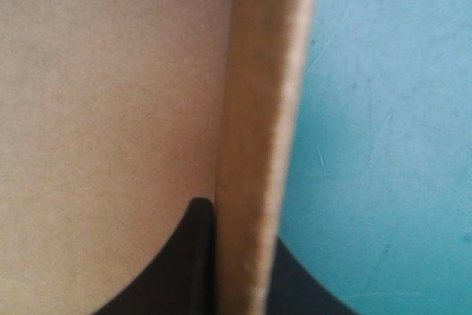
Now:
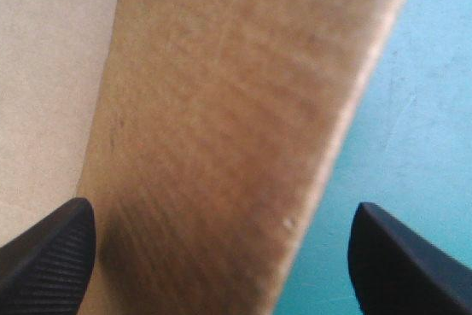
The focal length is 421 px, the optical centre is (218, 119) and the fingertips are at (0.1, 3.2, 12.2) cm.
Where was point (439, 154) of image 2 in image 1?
[418, 163]
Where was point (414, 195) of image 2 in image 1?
[400, 201]
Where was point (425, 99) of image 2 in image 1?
[400, 117]
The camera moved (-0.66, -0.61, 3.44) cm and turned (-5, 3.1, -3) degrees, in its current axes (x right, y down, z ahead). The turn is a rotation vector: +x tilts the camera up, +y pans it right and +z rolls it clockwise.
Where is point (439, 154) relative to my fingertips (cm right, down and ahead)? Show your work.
In image 1: (418, 163)
Lens distortion: small
Corrected for the turn = (418, 163) rotated by (5, -3.1, 3) degrees = (388, 135)
Disparity in x = 388 − 439 = -51 px
Pixels from centre = 388 − 218 = 170 px
Depth = (focal length × move right − pixels from centre × move ahead) / disparity = (421 × (-0.66) − 170 × 3.44) / (-51) = (-277.86 − 584.8) / (-51) = -862.66 / (-51) = 16.9 cm
Right of the camera = (x − centre x) × depth / focal length = (439 − 218) × 16.9 / 421 = 8.9 cm
Down from the camera = (y − centre y) × depth / focal length = (154 − 119) × 16.9 / 421 = 1.4 cm
Offset = (right, down, depth) − fingertips = (8.9, 1.4, 16.9) − (0.1, 3.2, 12.2) = (8.8, -1.8, 4.7) cm
Between the fingers? no
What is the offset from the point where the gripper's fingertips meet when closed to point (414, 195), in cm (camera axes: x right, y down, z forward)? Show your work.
In image 1: (400, 201)
Lens distortion: small
Corrected for the turn = (400, 201) rotated by (5, -3.1, 3) degrees = (368, 171)
Disparity in x = 368 − 414 = -46 px
Pixels from centre = 368 − 218 = 150 px
Depth = (focal length × move right − pixels from centre × move ahead) / disparity = (421 × (-0.66) − 150 × 3.44) / (-46) = (-277.86 − 516) / (-46) = -793.86 / (-46) = 17.3 cm
Right of the camera = (x − centre x) × depth / focal length = (414 − 218) × 17.3 / 421 = 8.1 cm
Down from the camera = (y − centre y) × depth / focal length = (195 − 119) × 17.3 / 421 = 3.1 cm
Offset = (right, down, depth) − fingertips = (8.1, 3.1, 17.3) − (0.1, 3.2, 12.2) = (8.0, -0.1, 5.1) cm
Between the fingers? no
